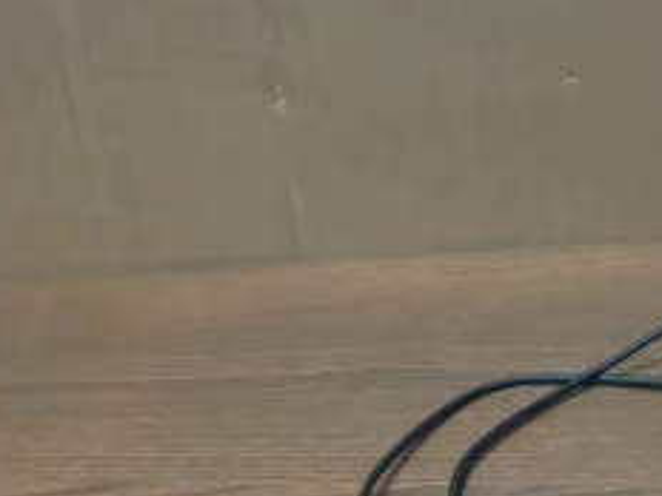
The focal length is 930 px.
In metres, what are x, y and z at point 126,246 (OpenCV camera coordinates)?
(-0.151, 0.000, 0.696)

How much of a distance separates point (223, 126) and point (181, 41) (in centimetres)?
6.3

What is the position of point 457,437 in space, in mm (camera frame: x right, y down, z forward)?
(61, 91, 442)

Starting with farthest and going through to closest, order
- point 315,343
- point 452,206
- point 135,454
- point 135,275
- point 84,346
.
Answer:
point 135,275 → point 452,206 → point 84,346 → point 315,343 → point 135,454

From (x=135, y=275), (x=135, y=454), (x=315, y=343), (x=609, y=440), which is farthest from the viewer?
(x=135, y=275)

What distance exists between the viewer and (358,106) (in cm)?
61.9

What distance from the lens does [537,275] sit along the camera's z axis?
58.8cm

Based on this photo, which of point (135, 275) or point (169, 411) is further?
point (135, 275)

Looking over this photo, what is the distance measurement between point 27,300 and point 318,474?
330 mm

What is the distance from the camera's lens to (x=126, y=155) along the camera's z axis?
667 mm

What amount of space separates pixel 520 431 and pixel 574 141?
233 mm

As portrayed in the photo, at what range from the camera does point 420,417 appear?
462mm

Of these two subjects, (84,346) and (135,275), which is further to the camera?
(135,275)

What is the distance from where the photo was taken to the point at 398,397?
0.482 m

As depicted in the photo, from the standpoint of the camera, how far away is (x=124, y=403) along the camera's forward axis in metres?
0.519

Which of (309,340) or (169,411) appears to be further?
(309,340)

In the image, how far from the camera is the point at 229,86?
0.633 meters

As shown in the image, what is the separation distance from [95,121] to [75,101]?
0.019m

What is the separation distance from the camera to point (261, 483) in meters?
0.432

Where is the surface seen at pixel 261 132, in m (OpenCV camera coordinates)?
(-0.047, -0.078, 0.640)

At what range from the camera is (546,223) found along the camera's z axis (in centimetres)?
62.0

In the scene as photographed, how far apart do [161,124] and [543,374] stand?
1.068 ft

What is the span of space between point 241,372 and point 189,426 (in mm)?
54
